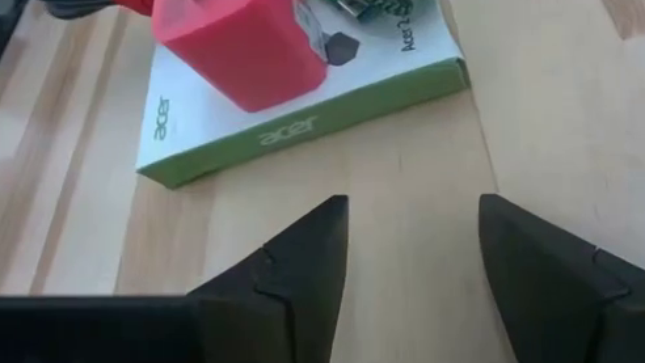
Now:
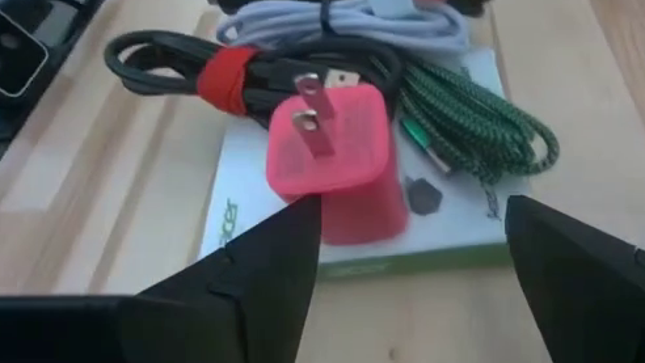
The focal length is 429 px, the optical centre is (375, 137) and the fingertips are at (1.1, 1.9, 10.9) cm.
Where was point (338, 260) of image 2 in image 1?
[262, 124]
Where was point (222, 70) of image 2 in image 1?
out of view
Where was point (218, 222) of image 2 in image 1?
[153, 117]
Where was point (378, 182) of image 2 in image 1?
[258, 8]
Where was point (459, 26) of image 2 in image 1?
out of view
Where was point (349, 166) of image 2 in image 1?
out of view
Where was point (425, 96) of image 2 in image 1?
out of view
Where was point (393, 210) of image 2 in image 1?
[298, 50]
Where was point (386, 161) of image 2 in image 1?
out of view
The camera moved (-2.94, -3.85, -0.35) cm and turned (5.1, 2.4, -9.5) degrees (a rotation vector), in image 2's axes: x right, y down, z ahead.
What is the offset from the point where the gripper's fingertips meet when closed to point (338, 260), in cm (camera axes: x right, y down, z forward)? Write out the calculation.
Same point in image 1: (262, 124)
Lens distortion: small
With the camera's turn undone = (262, 124) rotated by (-5.1, -2.4, 9.5) degrees = (243, 142)
Parallax in y = 142 - 260 = -118 px
Pixels from centre = 142 - 137 = 5 px
Depth = (focal length * move down - pixels from centre * move ahead) / parallax = (429 * (-3.85) - 5 * (-0.35)) / (-118) = (-1651.65 - (-1.75)) / (-118) = -1649.9 / (-118) = 14.0 cm
Right of the camera = (x - centre x) * depth / focal length = (338 - 375) * 14.0 / 429 = -1.2 cm
Down from the camera = (y - centre y) * depth / focal length = (260 - 137) * 14.0 / 429 = 4.0 cm
Offset = (right, down, depth) - fingertips = (-1.2, 4.0, 14.0) - (1.1, 1.9, 10.9) = (-2.3, 2.1, 3.1) cm
Would the fingertips close on that exact spot? no
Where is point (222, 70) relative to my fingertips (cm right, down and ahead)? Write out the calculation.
Same point in image 1: out of view, so can't triangulate
Estimated depth: about 16.5 cm
Right of the camera = (x - centre x) * depth / focal length = (222 - 375) * 16.5 / 429 = -5.9 cm
Down from the camera = (y - centre y) * depth / focal length = (70 - 137) * 16.5 / 429 = -2.6 cm
Offset = (right, down, depth) - fingertips = (-5.9, -2.6, 16.5) - (1.1, 1.9, 10.9) = (-7.0, -4.5, 5.6) cm
Would the fingertips close on that exact spot? no
